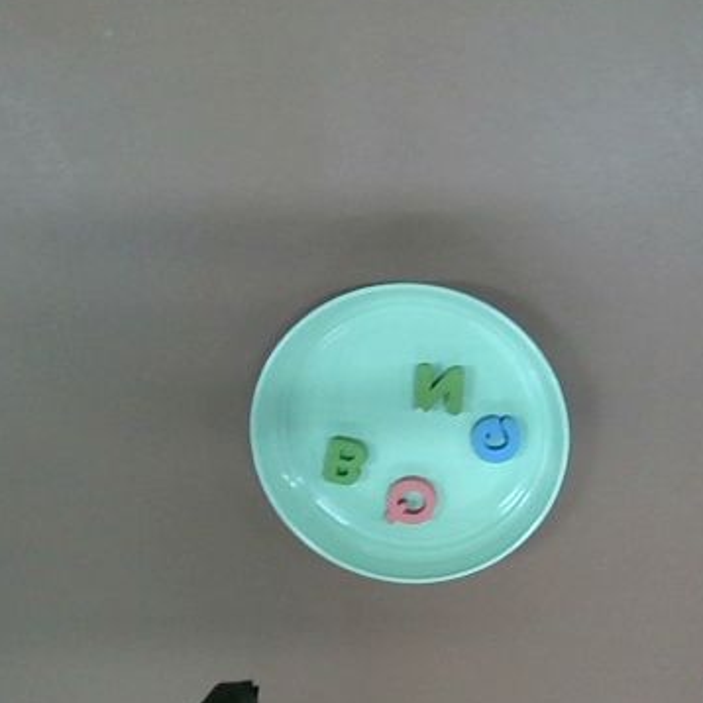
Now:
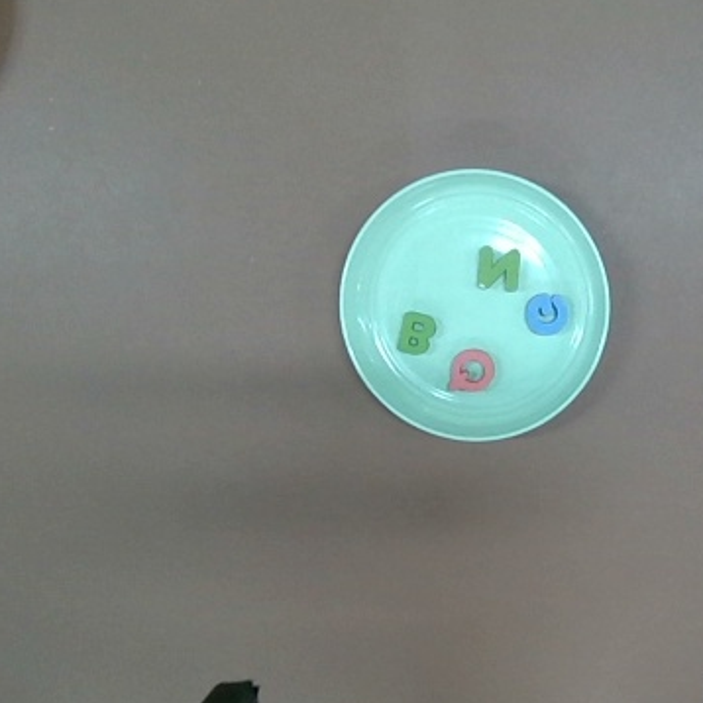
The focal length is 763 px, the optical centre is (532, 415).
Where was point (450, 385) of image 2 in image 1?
[388, 516]
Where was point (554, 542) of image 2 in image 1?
[515, 672]
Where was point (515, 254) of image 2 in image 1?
[457, 371]
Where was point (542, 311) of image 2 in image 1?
[491, 436]
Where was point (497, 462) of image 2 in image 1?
[447, 594]
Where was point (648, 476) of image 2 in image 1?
[617, 601]
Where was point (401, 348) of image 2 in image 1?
[328, 478]
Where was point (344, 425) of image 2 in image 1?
[269, 562]
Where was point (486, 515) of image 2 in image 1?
[437, 648]
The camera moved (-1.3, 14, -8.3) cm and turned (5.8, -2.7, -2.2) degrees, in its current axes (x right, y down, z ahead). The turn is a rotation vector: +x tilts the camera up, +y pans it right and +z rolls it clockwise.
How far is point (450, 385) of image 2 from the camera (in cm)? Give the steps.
In image 1: (388, 516)
Lens distortion: small
Without the rotation = (388, 516) rotated by (-5.8, 2.7, 2.2) degrees = (417, 590)
Disparity in y = 590 - 385 = 205 px
Pixels from centre = 590 - 415 = 175 px
Depth = (focal length * move down - pixels from centre * move ahead) / disparity = (763 * 14 - 175 * (-8.3)) / 205 = (10682 - (-1452.5)) / 205 = 12134.5 / 205 = 59.2 cm
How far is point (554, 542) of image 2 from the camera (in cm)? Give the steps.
In image 1: (515, 672)
Lens distortion: small
Without the rotation = (515, 672) rotated by (-5.8, 2.7, 2.2) degrees = (539, 761)
Disparity in y = 761 - 542 = 219 px
Pixels from centre = 761 - 415 = 346 px
Depth = (focal length * move down - pixels from centre * move ahead) / disparity = (763 * 14 - 346 * (-8.3)) / 219 = (10682 - (-2871.8)) / 219 = 13553.8 / 219 = 61.9 cm
